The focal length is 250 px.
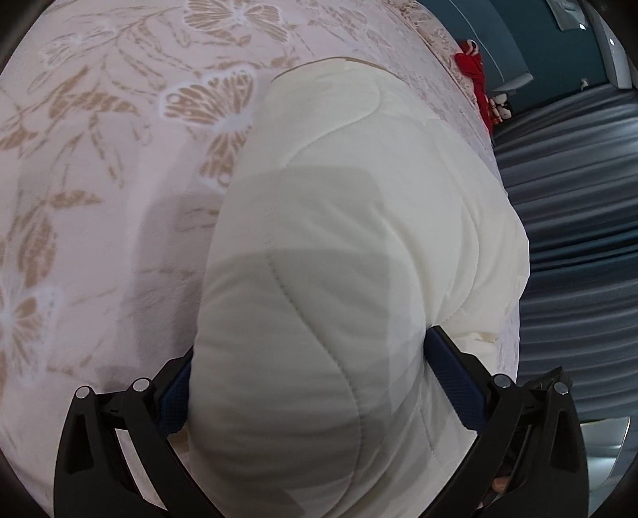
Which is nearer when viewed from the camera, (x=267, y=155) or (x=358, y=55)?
(x=267, y=155)

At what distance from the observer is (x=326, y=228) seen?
0.079 m

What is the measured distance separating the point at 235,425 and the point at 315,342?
0.039 m

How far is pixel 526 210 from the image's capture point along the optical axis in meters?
1.221

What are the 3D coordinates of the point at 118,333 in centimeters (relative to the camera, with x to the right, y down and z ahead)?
(-8.8, 3.3, 7.9)

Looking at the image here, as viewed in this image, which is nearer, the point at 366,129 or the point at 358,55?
the point at 366,129

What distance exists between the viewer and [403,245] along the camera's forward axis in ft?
0.299

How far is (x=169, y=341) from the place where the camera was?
0.306 feet

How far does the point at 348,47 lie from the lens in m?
0.255

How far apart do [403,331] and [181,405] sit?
87 mm

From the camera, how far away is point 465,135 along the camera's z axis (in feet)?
1.909

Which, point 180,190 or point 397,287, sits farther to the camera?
point 180,190

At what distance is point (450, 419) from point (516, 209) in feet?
5.952

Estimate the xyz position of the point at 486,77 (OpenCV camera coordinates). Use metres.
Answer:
(1.174, -1.278, 1.079)

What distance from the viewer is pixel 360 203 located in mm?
85

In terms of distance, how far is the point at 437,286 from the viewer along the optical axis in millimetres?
104

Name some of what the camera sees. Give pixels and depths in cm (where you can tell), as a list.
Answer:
- pink butterfly bedspread [99,178]
- cream quilted jacket [360,198]: 8.5 cm

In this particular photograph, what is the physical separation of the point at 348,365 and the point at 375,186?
0.064 metres
